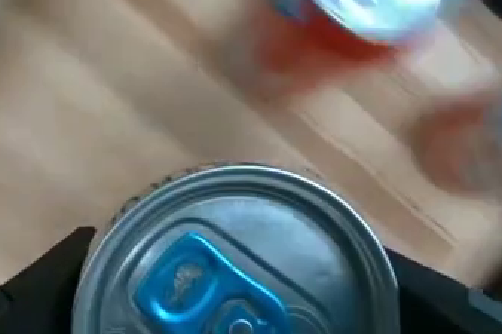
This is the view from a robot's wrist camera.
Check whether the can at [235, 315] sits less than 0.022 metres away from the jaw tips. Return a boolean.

False

